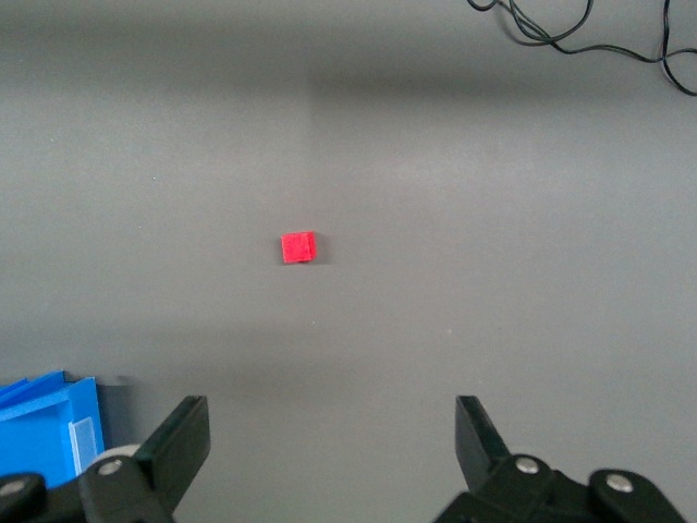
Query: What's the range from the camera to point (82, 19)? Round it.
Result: About 0.56 m.
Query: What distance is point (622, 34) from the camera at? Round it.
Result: About 0.53 m.
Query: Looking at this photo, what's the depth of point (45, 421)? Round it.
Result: About 0.61 m.
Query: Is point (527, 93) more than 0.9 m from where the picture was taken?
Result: No.
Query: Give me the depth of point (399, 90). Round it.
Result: About 0.55 m.
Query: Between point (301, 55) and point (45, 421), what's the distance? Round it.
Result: About 0.64 m.
